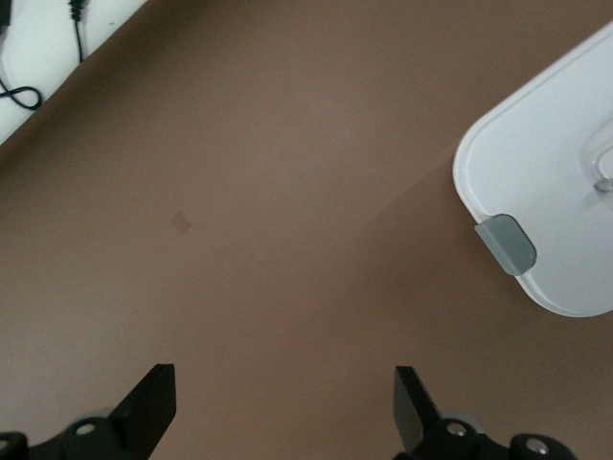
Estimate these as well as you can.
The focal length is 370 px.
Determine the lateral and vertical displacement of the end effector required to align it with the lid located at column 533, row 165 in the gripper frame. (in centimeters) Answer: Right: 23.0 cm and up: 11.2 cm
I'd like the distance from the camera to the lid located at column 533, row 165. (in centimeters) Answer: 36.2 cm
